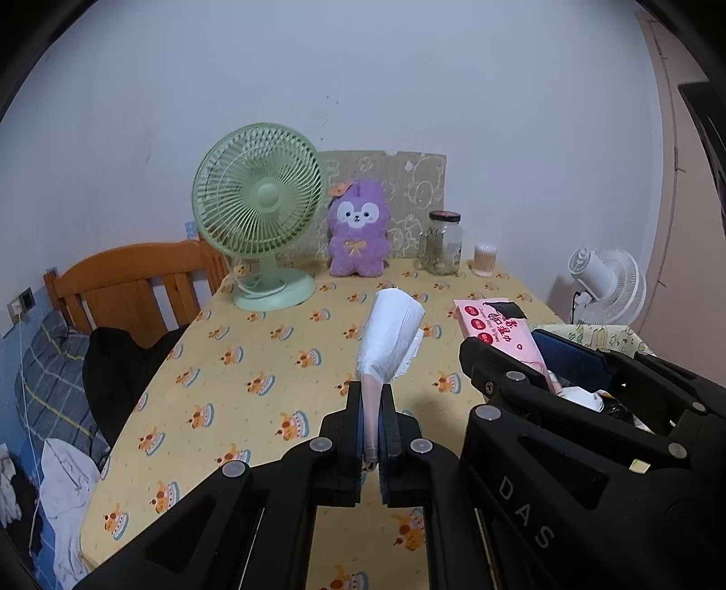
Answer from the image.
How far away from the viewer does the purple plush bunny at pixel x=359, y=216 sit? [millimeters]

582 millimeters

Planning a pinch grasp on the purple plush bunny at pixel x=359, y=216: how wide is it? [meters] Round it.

0.12 meters

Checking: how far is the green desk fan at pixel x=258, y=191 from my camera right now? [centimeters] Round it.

35 centimeters

